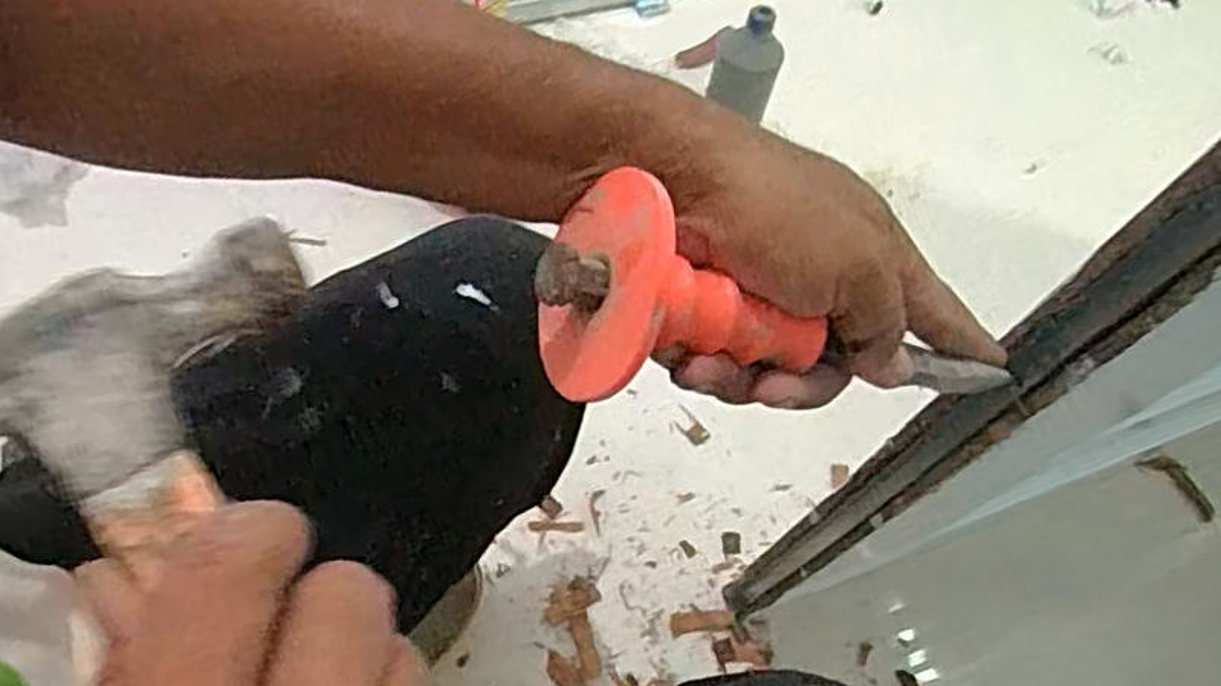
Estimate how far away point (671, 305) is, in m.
0.296
